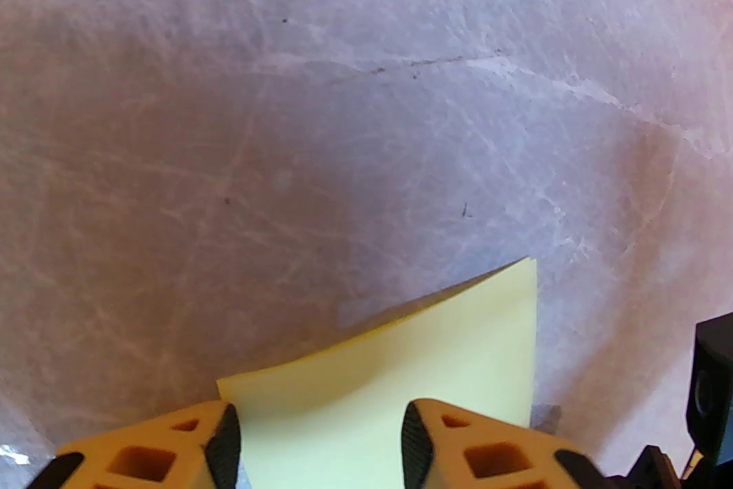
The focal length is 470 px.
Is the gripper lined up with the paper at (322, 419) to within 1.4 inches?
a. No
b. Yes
b
